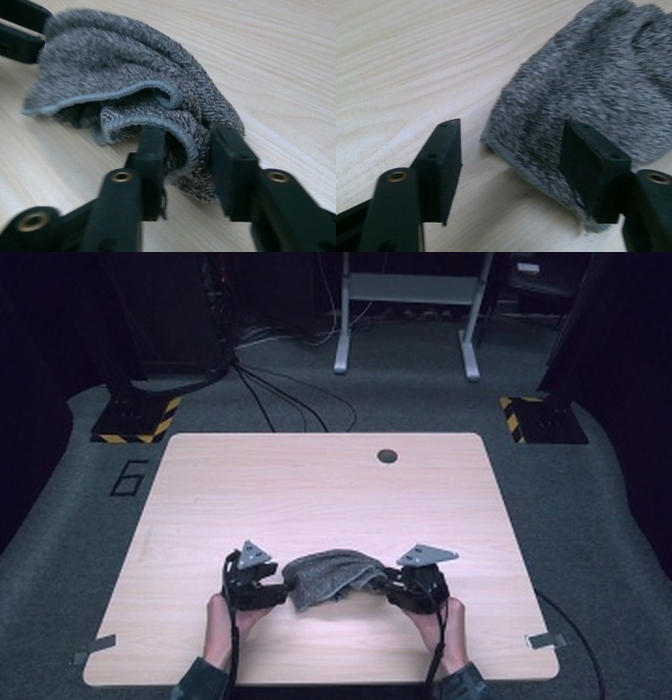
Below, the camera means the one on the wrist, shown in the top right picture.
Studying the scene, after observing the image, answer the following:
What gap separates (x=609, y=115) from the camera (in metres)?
0.130

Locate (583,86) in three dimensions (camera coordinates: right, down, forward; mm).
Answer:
(49, -25, 145)

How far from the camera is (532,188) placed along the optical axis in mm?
143

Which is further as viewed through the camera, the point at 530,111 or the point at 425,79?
the point at 425,79

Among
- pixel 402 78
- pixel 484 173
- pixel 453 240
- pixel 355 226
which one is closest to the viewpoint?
pixel 355 226

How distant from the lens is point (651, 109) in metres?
0.142

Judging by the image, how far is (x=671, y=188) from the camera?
6.5 centimetres

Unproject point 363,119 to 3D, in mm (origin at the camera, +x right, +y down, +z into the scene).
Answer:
(-94, -5, 147)

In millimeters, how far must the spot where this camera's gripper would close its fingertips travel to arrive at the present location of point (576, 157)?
35

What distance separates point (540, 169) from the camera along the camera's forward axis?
121mm

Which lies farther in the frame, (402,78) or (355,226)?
(402,78)

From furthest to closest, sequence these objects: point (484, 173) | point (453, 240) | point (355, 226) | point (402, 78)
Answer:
point (402, 78) > point (484, 173) > point (453, 240) > point (355, 226)

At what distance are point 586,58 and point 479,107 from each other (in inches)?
3.16

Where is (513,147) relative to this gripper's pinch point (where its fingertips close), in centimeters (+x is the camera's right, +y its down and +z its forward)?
(0.2, 0.5, 2.0)

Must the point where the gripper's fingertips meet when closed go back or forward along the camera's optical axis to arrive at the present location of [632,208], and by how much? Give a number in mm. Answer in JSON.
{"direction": "back", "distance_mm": 43}

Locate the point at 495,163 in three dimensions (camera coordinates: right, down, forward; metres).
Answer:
(-0.006, 0.024, 0.147)

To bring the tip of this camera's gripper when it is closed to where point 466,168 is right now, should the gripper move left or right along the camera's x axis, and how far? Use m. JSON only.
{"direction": "left", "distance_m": 0.027}

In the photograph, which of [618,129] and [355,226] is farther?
[618,129]

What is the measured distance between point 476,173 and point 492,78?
3.17 inches

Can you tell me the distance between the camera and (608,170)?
0.239 ft

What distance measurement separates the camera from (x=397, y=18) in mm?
202

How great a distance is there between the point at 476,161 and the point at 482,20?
0.144 metres

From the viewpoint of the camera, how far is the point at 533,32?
0.221 m

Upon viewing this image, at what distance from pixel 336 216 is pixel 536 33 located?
21.1 cm

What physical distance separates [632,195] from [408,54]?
180 mm

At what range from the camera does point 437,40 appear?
195mm
